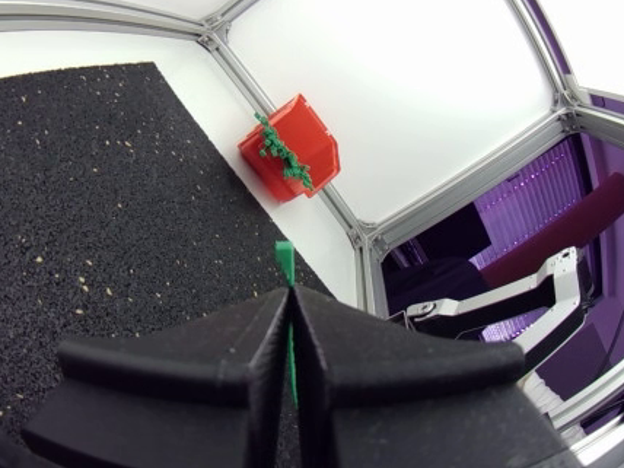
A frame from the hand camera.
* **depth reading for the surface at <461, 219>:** 1.942 m
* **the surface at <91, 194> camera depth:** 0.224 m
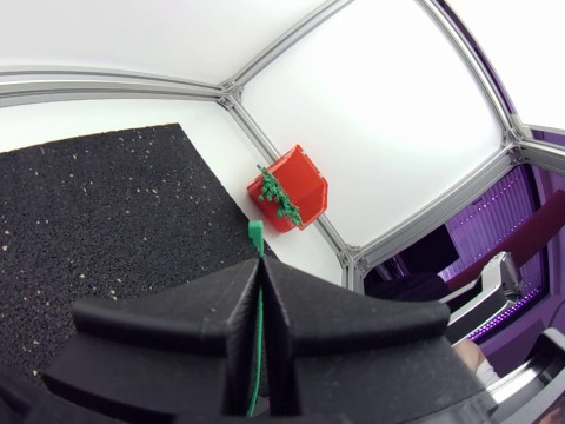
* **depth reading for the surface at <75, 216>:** 0.215 m
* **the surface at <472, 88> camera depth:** 0.639 m
